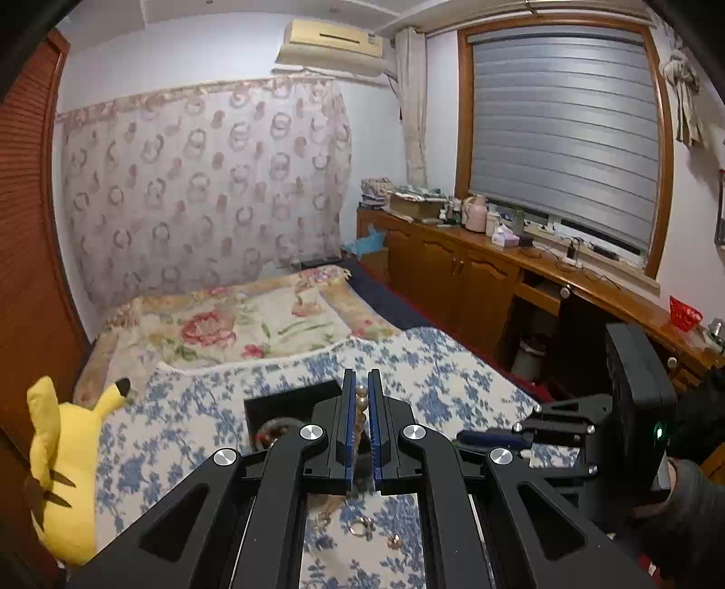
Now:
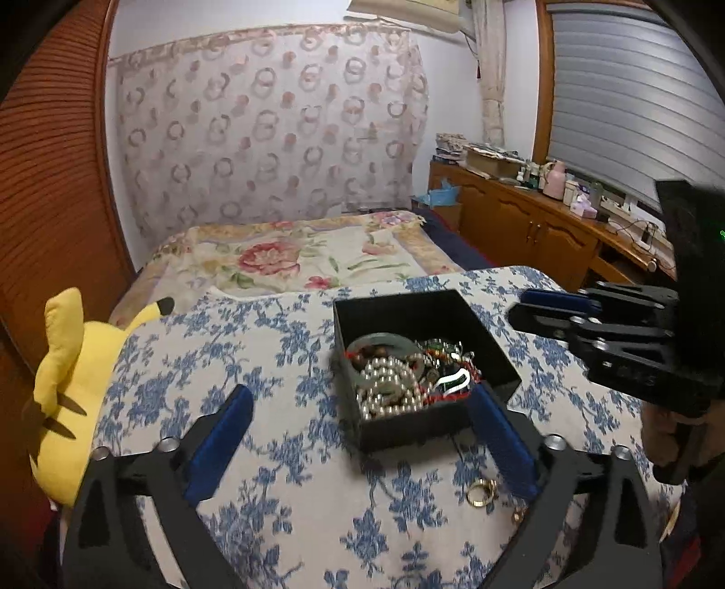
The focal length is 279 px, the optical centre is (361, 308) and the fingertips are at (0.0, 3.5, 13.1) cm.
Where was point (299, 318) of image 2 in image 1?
[227, 406]
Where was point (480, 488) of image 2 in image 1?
[360, 523]
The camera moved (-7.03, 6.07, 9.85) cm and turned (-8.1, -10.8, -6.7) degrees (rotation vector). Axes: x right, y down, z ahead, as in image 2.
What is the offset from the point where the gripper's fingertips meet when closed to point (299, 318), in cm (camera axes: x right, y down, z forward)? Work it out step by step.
In image 1: (227, 406)
Lens distortion: too large to triangulate
Depth by eye ≈ 32.4 cm
Right of the camera = (x − centre x) × depth / focal length = (299 − 361) × 32.4 / 279 = -7.2 cm
Down from the camera = (y − centre y) × depth / focal length = (318 − 308) × 32.4 / 279 = 1.2 cm
From the fingertips = (right, down, depth) − fingertips = (-7.2, 1.2, 32.4) − (0.0, 3.5, 13.1) = (-7.2, -2.3, 19.3) cm
Is that point where the fingertips would close? no
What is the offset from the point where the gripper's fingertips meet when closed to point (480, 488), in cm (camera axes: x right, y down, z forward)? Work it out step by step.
In image 1: (360, 523)
Lens distortion: too large to triangulate
Depth by eye ≈ 16.7 cm
Right of the camera ≈ 9.1 cm
Down from the camera ≈ 13.8 cm
From the fingertips = (right, down, depth) − fingertips = (9.1, 13.8, 16.7) − (0.0, 3.5, 13.1) = (9.1, 10.3, 3.6) cm
Is that point where the fingertips would close? no
